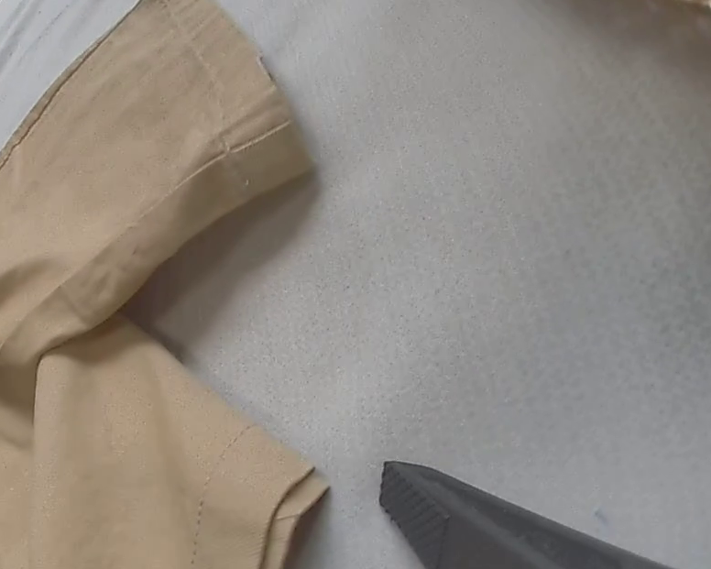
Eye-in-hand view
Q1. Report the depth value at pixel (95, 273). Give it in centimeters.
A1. 13.0 centimeters

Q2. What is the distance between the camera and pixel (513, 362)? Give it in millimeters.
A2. 99 millimeters

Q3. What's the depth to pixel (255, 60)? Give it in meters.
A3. 0.151 meters

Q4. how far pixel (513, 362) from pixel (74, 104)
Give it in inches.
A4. 11.5 inches

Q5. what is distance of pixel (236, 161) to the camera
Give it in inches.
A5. 5.0 inches

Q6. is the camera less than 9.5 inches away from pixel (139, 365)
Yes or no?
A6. yes

